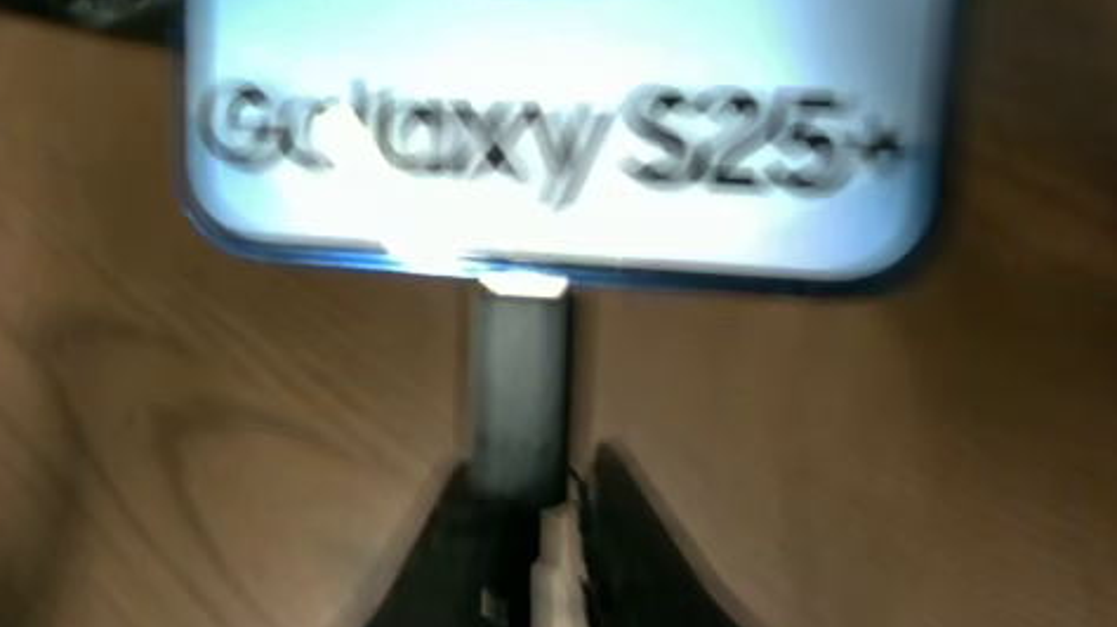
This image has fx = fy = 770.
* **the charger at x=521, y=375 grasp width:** 1.1 cm
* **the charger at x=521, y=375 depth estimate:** 8.1 cm
